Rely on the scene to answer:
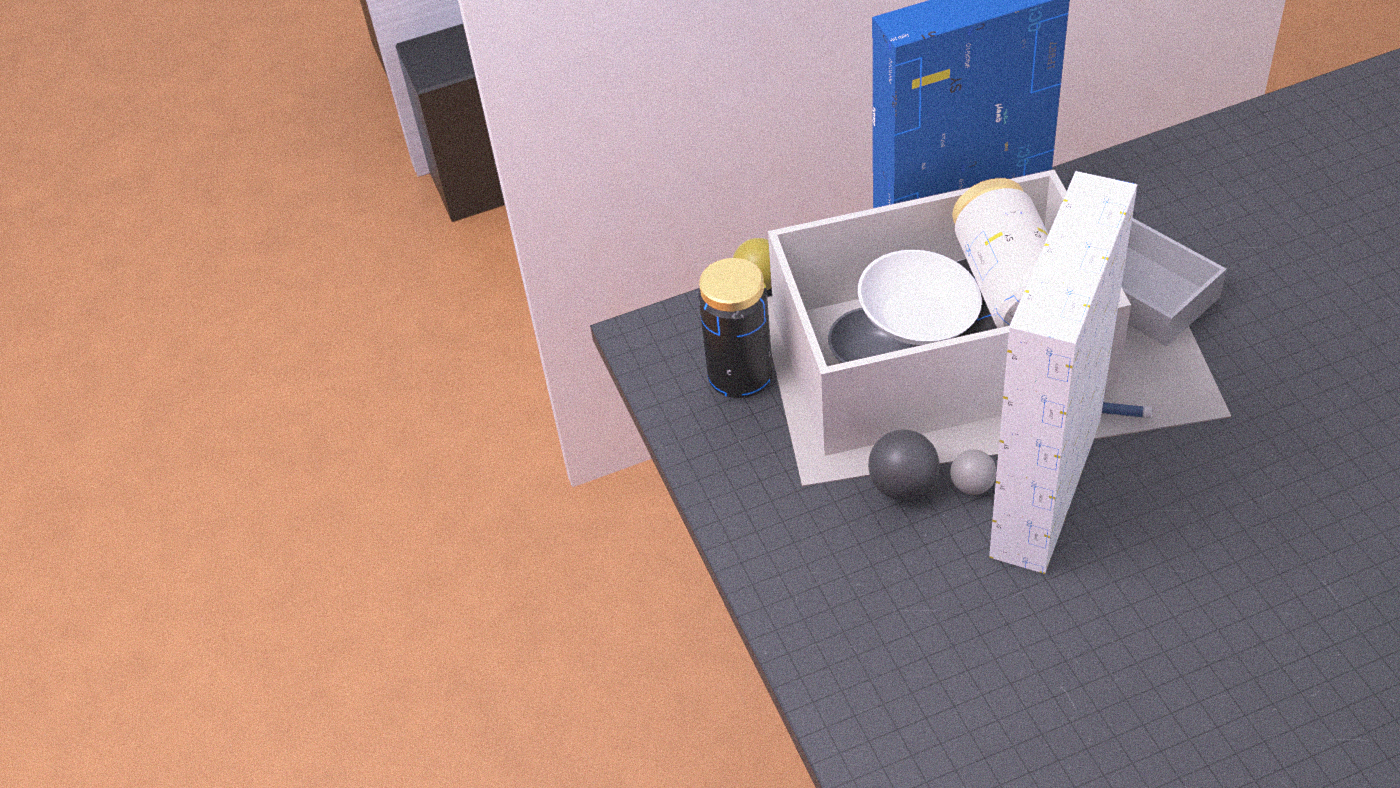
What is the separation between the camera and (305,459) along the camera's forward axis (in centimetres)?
248.7

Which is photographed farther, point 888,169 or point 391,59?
point 391,59

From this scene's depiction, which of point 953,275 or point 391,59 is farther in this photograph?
point 391,59

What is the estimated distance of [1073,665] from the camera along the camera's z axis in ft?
4.66

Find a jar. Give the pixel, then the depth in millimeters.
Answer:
(1000, 242), 1553 millimeters

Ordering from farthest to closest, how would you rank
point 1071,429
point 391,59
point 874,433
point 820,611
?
point 391,59 > point 874,433 > point 820,611 > point 1071,429

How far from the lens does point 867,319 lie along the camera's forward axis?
1.68 m

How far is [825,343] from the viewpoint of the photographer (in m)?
1.69

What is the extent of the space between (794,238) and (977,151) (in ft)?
0.70

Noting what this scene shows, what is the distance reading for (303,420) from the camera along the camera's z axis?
2.54 meters

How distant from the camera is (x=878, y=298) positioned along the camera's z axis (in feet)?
5.32

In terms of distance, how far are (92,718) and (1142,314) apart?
1.48 m

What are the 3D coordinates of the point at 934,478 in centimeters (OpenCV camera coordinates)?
(21.8, 7.9, 152.0)

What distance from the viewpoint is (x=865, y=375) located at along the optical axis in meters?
1.52

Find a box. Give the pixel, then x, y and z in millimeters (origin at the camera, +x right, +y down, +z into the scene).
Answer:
(964, 94), at (260, -295, 1608)

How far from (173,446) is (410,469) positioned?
0.39 m

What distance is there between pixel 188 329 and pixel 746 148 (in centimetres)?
111.5

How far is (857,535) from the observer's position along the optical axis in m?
1.53

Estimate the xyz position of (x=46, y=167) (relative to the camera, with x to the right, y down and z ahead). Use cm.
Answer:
(-120.2, -41.7, 300.5)
